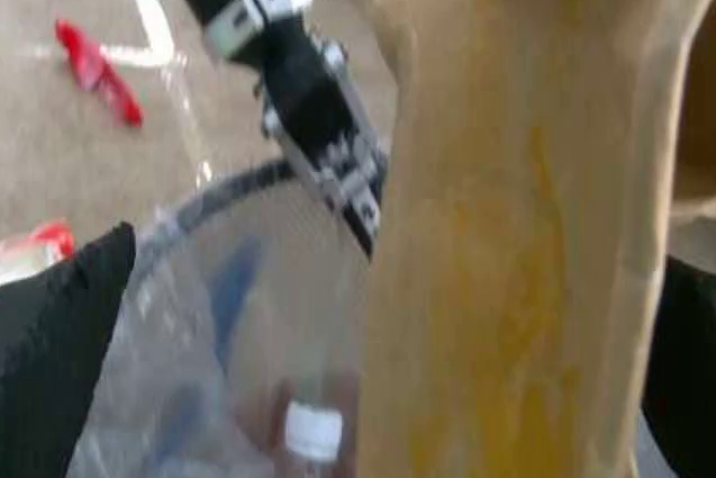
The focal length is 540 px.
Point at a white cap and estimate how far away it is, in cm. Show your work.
Position in the image: (313, 427)
Edge pixels: (286, 426), (340, 438)
Size in pixels = sqrt((340 - 286)^2 + (438 - 426)^2) = 55 px
True size: about 3.2 cm
Distance from the camera = focal length * true size / size in pixels = 540 * 3.2 / 55 = 31.4 cm
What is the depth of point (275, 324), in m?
0.286
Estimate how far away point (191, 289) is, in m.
0.235
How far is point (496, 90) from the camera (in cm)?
10.2
